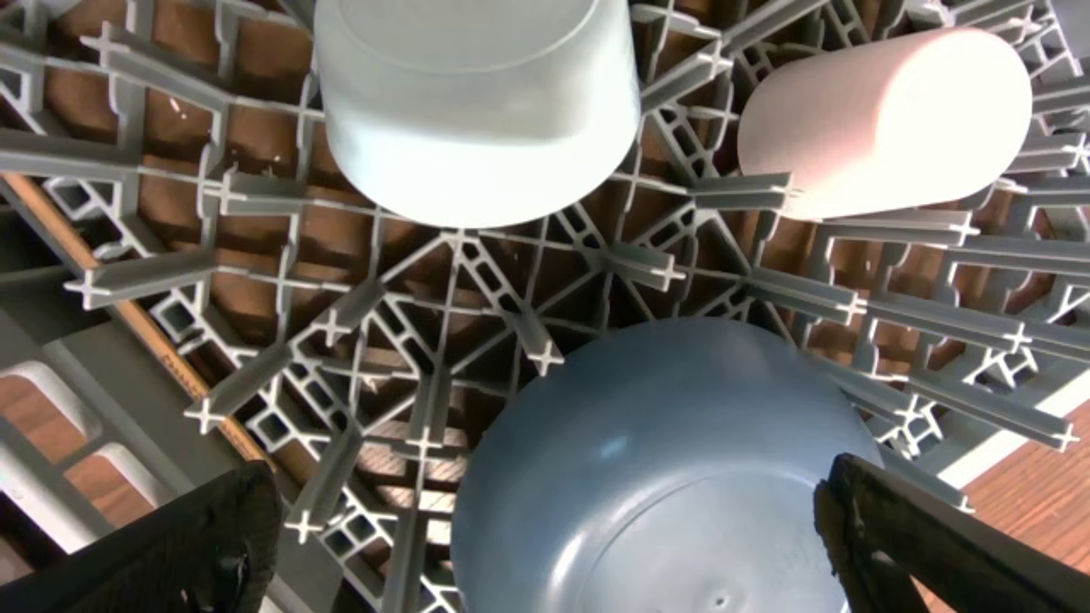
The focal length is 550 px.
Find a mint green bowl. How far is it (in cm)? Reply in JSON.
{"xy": [477, 103], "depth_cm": 15.8}
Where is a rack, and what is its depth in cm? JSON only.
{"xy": [426, 341], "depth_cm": 27.0}
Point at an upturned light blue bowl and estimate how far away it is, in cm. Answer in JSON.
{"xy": [682, 477], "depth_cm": 19.2}
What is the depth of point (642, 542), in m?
0.196
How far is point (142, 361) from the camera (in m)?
0.243
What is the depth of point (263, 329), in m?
0.270
